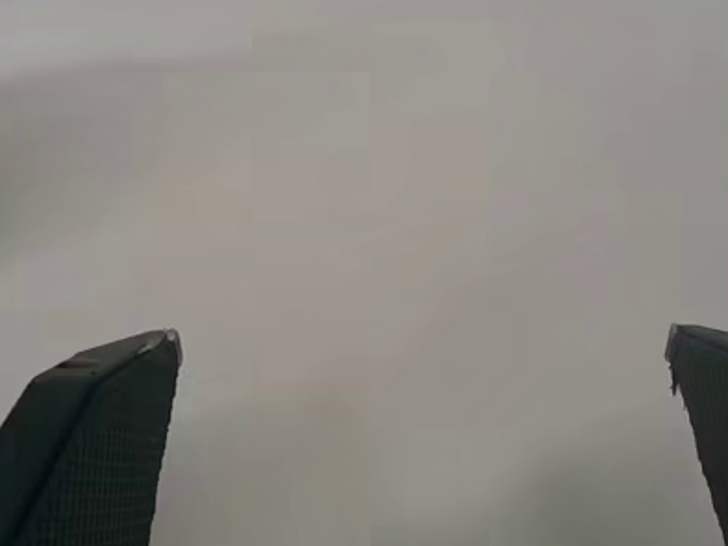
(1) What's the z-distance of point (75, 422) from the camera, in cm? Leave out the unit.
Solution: 7
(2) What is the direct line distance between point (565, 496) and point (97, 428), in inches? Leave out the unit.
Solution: 3
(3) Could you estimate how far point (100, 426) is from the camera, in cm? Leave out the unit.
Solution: 7
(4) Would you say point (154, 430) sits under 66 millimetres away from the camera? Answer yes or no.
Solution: no
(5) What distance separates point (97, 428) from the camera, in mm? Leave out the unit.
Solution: 73
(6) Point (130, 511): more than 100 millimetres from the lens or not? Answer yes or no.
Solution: no
